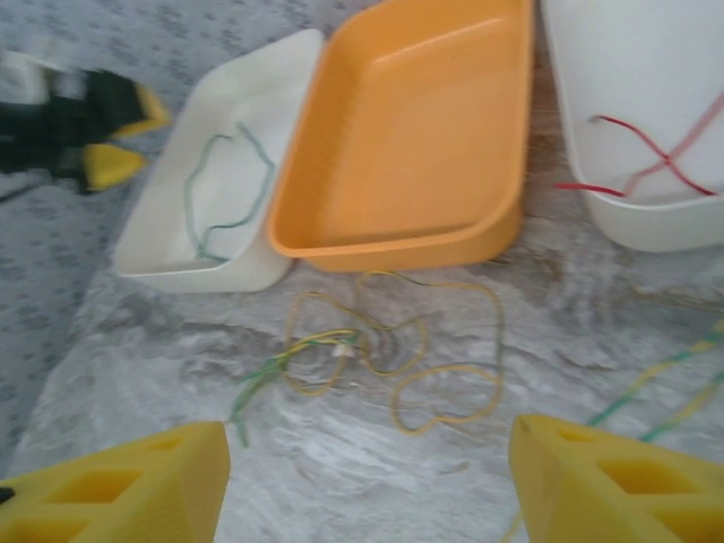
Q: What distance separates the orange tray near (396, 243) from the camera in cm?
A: 35.1 cm
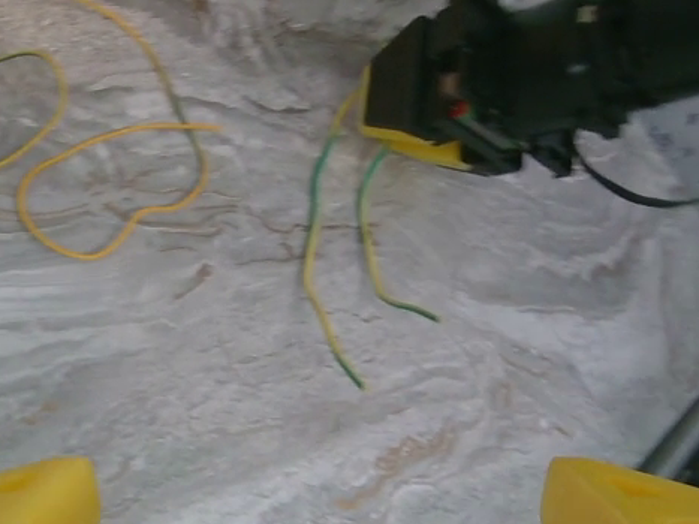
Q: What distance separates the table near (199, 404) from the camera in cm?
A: 23.1 cm
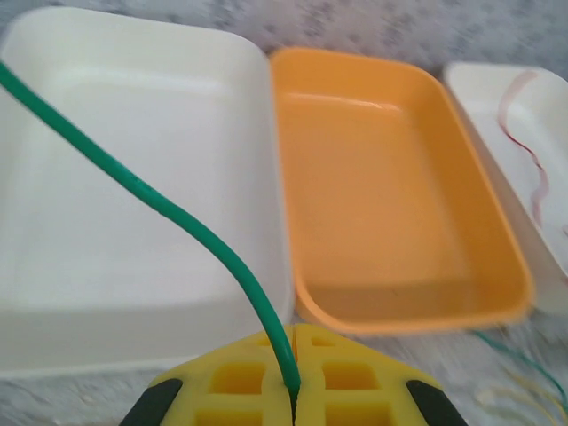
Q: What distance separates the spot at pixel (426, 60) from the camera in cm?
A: 52.5 cm
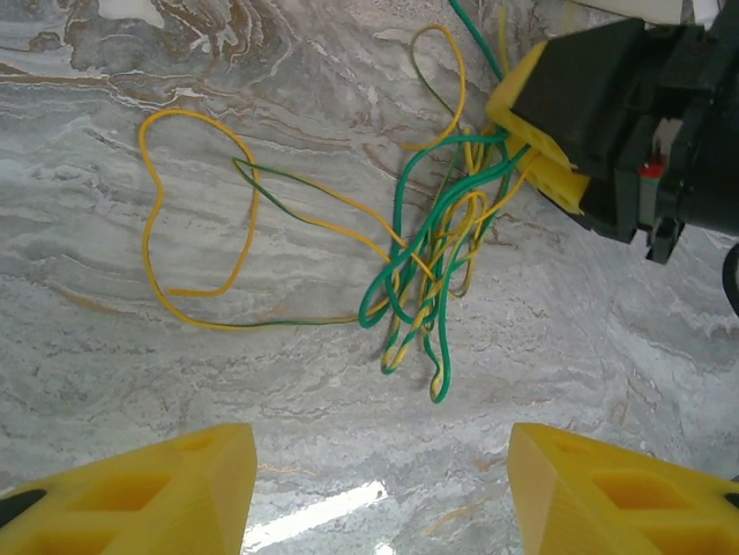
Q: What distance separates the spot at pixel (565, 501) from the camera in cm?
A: 6.7 cm
